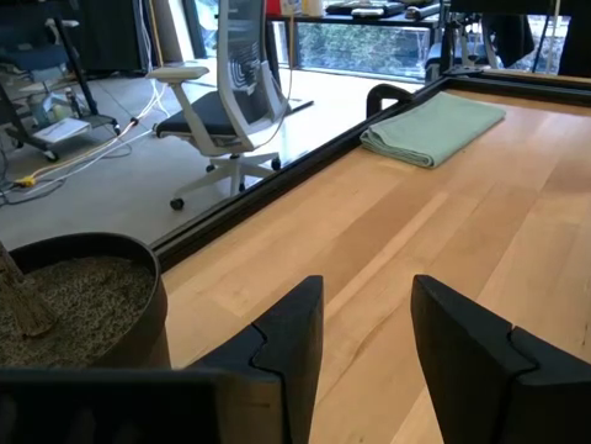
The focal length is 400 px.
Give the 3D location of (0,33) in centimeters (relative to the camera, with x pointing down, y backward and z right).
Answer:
(-135.7, -308.1, -211.8)

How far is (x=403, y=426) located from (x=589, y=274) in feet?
0.699

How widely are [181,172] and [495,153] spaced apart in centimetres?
232.5

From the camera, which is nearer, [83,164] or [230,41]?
[230,41]

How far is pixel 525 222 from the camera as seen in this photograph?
1.238 ft

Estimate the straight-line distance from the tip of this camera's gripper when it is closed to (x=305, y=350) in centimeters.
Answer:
3.5

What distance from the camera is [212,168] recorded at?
2352mm

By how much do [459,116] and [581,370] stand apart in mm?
603

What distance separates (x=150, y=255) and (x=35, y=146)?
337.4cm

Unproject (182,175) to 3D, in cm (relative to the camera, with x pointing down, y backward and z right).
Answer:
(-28.7, -256.5, -69.5)

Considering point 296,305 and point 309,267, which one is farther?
point 309,267

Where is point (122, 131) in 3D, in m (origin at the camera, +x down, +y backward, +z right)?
(-0.716, -3.289, -1.359)

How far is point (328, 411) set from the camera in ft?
0.792

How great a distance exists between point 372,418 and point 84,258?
20.1cm

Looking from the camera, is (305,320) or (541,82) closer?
(305,320)

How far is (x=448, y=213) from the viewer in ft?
1.323

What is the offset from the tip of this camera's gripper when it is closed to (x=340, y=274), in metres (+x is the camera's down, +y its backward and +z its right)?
(0.025, -0.237, 0.019)

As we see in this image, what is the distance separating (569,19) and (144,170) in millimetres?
2420

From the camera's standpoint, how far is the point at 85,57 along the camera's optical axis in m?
3.763

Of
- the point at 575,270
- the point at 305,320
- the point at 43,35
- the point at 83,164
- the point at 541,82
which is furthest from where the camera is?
the point at 43,35

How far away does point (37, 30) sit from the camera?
3.249 metres

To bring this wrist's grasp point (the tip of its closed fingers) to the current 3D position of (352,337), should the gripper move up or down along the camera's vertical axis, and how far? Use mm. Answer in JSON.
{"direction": "down", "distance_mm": 64}

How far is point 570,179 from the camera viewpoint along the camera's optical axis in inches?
17.08

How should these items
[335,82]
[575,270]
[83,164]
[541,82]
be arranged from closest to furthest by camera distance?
[575,270] → [541,82] → [83,164] → [335,82]

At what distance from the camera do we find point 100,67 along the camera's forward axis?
12.434 ft

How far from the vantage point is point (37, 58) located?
10.684 ft

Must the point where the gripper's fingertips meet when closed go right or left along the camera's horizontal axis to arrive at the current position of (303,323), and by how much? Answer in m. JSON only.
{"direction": "left", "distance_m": 0.019}
